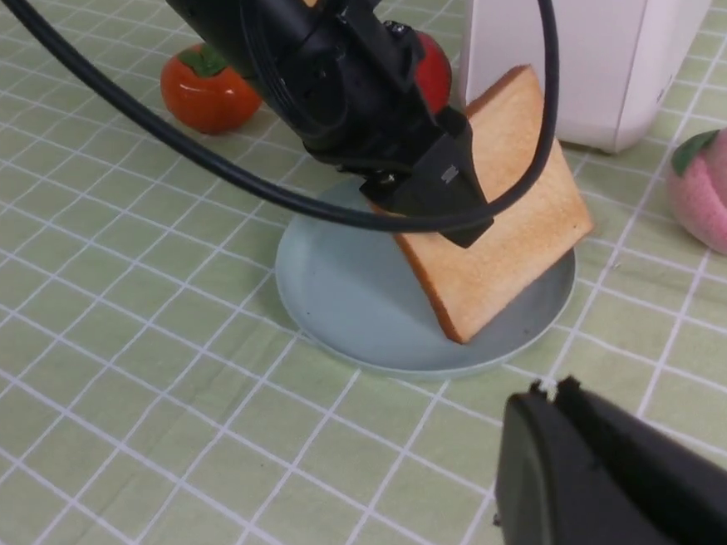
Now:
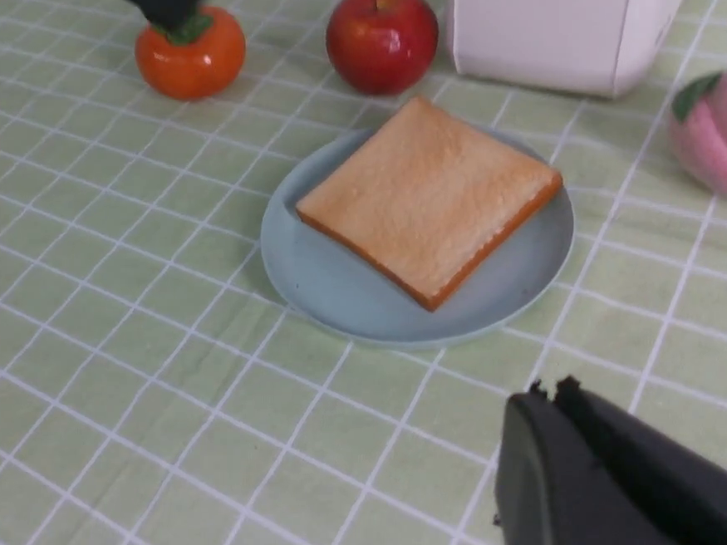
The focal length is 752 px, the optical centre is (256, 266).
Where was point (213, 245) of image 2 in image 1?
[227, 270]
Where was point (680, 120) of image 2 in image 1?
[678, 174]
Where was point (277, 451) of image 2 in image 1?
[283, 471]
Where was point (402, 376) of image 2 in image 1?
[406, 405]
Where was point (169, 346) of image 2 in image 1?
[180, 363]
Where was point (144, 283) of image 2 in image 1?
[158, 302]
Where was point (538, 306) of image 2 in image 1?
[539, 346]
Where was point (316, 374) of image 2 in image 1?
[323, 398]
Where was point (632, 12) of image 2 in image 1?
[638, 76]
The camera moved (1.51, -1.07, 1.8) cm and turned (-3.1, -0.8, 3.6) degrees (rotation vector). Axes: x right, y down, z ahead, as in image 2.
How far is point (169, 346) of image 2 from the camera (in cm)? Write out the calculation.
Match in image 1: (180, 363)
Lens distortion: small
Corrected for the turn = (180, 363) rotated by (3.1, 0.8, -3.6) degrees = (196, 326)
Disparity in x = 196 - 169 = 27 px
Pixels from centre = 196 - 256 = -60 px
Depth = (focal length * move right - pixels from centre * move ahead) / disparity = (752 * 1.51 - (-60) * 1.8) / 27 = (1135.52 - (-108)) / 27 = 1243.52 / 27 = 46.1 cm
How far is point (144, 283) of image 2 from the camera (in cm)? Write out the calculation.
Match in image 1: (158, 302)
Lens distortion: small
Corrected for the turn = (158, 302) rotated by (3.1, 0.8, -3.6) degrees = (170, 267)
Disparity in x = 170 - 144 = 26 px
Pixels from centre = 170 - 256 = -86 px
Depth = (focal length * move right - pixels from centre * move ahead) / disparity = (752 * 1.51 - (-86) * 1.8) / 26 = (1135.52 - (-154.8)) / 26 = 1290.32 / 26 = 49.6 cm
